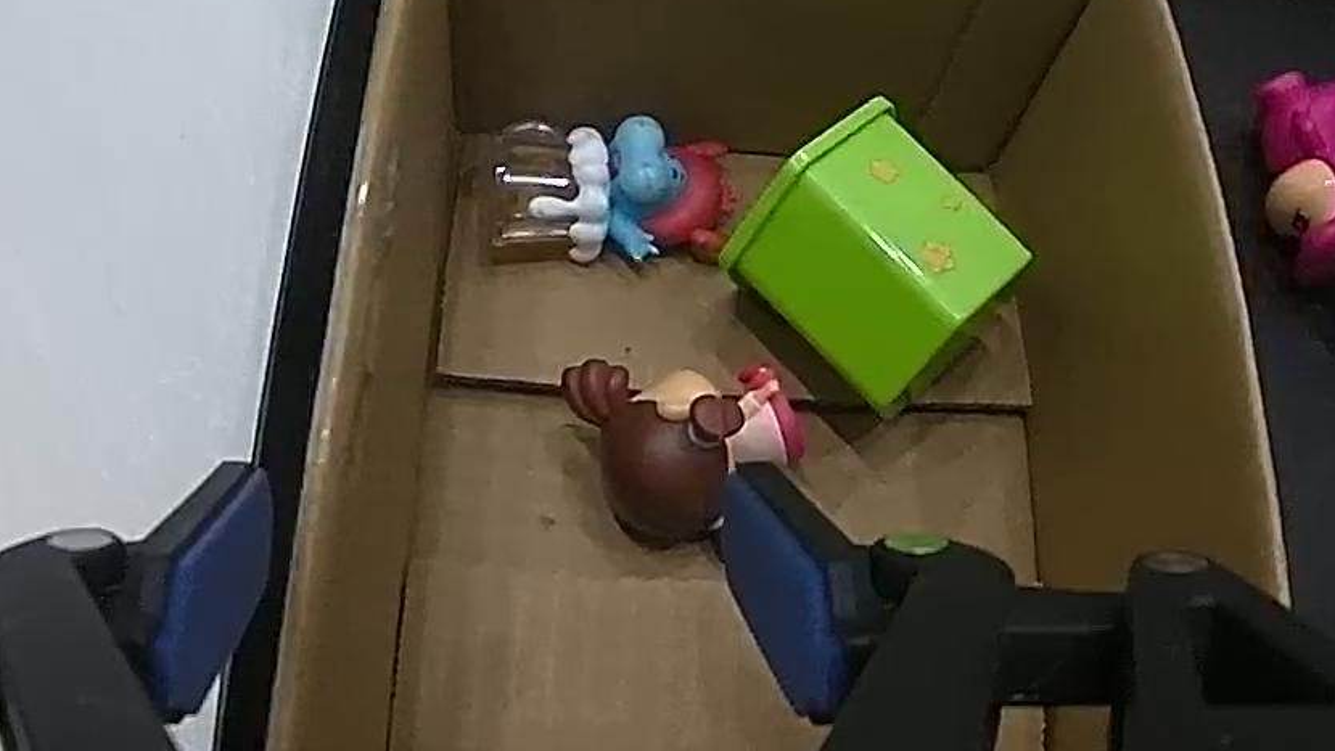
Tell me how far into the scene the cardboard box at pixel (481,644) sits, measured from the camera. Answer in cm.
22.2
Tell me how far into the scene the green block at pixel (866,243) sits, measured from the camera. Answer in cm.
21.9
Can I get the width of the green block at pixel (866,243)? Answer in cm.
4.9
